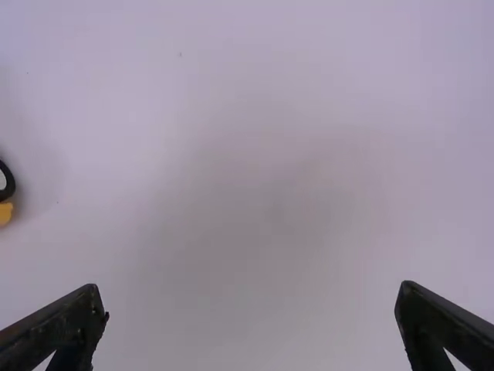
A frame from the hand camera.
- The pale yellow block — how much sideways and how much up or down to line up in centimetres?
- left: 11.9 centimetres and up: 0.1 centimetres
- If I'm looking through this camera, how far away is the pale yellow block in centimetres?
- 14.6 centimetres
